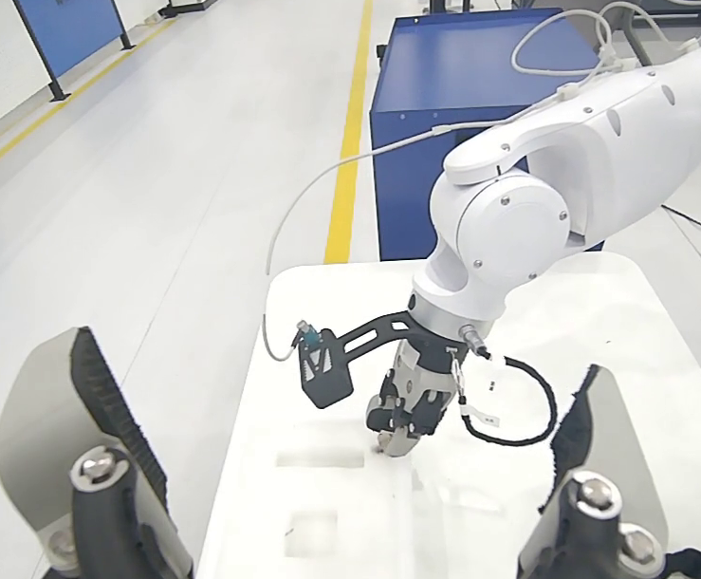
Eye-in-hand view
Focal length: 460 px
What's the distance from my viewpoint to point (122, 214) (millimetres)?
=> 2234 millimetres
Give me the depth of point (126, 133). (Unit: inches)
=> 119.4 inches
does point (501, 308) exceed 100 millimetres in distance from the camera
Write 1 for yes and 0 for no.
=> 1
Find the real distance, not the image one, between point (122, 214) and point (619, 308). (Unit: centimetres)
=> 221.2 centimetres
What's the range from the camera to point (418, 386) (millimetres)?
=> 382 millimetres
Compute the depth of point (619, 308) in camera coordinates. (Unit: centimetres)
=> 65.4 centimetres
